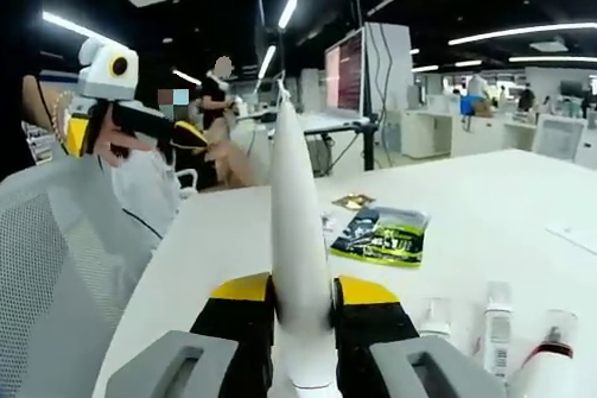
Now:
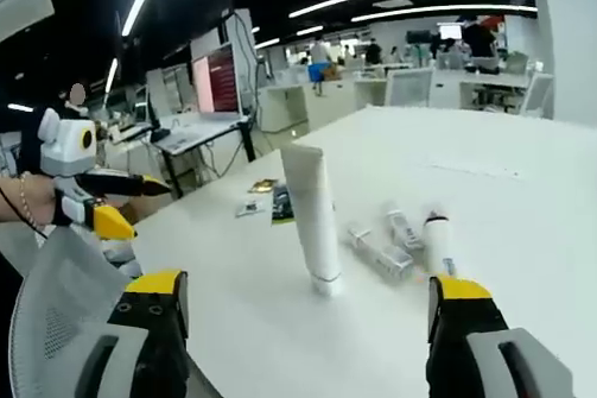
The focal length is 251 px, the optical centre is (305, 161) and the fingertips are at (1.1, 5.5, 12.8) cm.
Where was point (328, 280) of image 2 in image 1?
[303, 387]
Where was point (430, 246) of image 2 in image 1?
[522, 391]
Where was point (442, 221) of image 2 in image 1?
[561, 357]
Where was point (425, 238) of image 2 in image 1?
[520, 376]
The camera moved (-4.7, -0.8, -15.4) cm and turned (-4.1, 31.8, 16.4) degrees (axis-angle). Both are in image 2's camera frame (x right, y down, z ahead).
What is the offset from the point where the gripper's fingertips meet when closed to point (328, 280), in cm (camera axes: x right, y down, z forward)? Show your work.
Match in image 1: (303, 387)
Lens distortion: too large to triangulate
Estimated depth ≈ 25.9 cm
Right of the camera ≈ 2.6 cm
Down from the camera ≈ 13.4 cm
From the fingertips = (right, down, depth) - fingertips = (2.6, 13.4, 25.9) - (1.1, 5.5, 12.8) = (1.5, 7.9, 13.1) cm
Between the fingers? no
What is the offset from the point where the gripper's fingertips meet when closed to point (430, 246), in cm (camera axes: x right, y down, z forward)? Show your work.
Match in image 1: (522, 391)
Lens distortion: too large to triangulate
Estimated depth ≈ 26.9 cm
Right of the camera ≈ 15.4 cm
Down from the camera ≈ 10.5 cm
From the fingertips = (right, down, depth) - fingertips = (15.4, 10.5, 26.9) - (1.1, 5.5, 12.8) = (14.3, 5.0, 14.1) cm
Between the fingers? no
